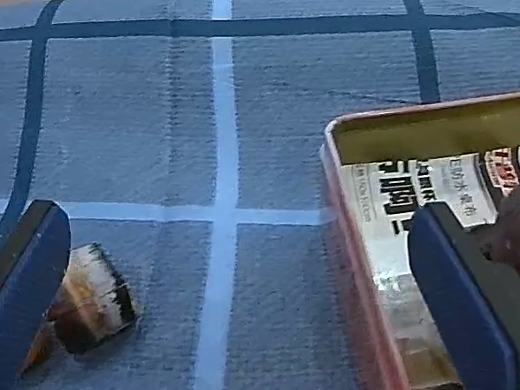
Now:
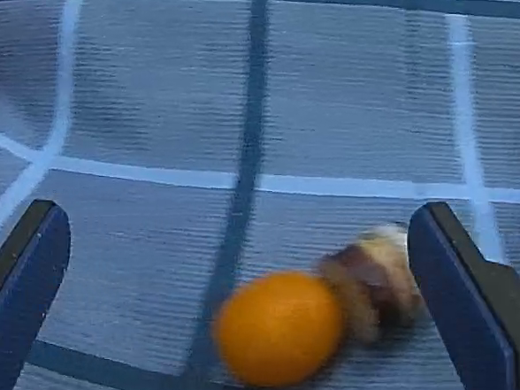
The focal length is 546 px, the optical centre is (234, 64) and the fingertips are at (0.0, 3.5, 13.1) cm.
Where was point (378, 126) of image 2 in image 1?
[142, 152]
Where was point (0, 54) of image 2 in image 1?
out of view
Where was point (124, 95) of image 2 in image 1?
out of view
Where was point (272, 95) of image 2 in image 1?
[47, 127]
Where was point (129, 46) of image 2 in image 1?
out of view
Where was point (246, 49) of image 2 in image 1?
[26, 86]
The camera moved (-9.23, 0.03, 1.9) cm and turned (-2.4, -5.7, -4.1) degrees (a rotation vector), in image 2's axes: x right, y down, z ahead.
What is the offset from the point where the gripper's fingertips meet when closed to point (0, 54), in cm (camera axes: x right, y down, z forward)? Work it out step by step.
In image 1: out of view, so can't triangulate
Estimated depth ≈ 30.6 cm
Right of the camera ≈ -14.1 cm
Down from the camera ≈ -0.6 cm
From the fingertips = (right, down, depth) − fingertips = (-14.1, -0.6, 30.6) − (0.0, 3.5, 13.1) = (-14.1, -4.1, 17.5) cm
Would the fingertips close on that exact spot? no
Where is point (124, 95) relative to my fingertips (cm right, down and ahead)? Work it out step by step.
In image 1: out of view, so can't triangulate
Estimated depth ≈ 27.9 cm
Right of the camera = (x − centre x) × depth ÷ focal length = (124 − 234) × 27.9 ÷ 546 = -5.6 cm
Down from the camera = (y − centre y) × depth ÷ focal length = (95 − 64) × 27.9 ÷ 546 = 1.6 cm
From the fingertips = (right, down, depth) − fingertips = (-5.6, 1.6, 27.9) − (0.0, 3.5, 13.1) = (-5.6, -1.9, 14.8) cm
Would the fingertips close on that exact spot? no
